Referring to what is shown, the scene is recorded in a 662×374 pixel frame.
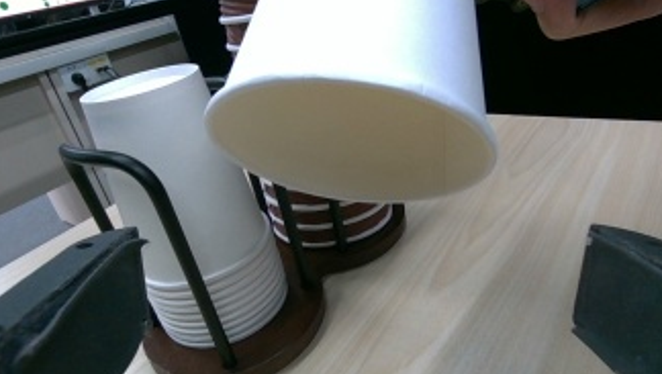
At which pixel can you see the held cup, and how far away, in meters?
(362, 84), 0.094 meters

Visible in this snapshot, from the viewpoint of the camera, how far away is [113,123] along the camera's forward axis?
0.18 m

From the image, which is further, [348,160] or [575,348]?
[575,348]

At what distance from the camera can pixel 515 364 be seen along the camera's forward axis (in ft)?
0.66

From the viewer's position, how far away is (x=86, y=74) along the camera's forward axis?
1.45 metres

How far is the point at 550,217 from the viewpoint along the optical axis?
0.30 meters

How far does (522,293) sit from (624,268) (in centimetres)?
18.0

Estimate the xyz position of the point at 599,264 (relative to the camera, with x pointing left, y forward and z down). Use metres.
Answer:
(-0.049, 0.081, 0.014)

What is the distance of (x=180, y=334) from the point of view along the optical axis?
22.7 cm

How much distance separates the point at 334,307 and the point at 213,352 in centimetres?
7.2

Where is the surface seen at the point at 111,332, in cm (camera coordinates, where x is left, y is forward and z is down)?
(3.7, 7.3, 2.5)

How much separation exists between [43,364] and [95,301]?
0.043ft

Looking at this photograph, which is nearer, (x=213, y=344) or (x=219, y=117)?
(x=219, y=117)

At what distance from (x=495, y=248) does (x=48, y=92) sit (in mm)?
1515

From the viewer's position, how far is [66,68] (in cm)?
139.8

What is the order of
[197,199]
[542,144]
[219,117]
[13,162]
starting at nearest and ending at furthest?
[219,117], [197,199], [542,144], [13,162]

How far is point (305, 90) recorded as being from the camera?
0.10 meters

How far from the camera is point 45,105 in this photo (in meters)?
1.38
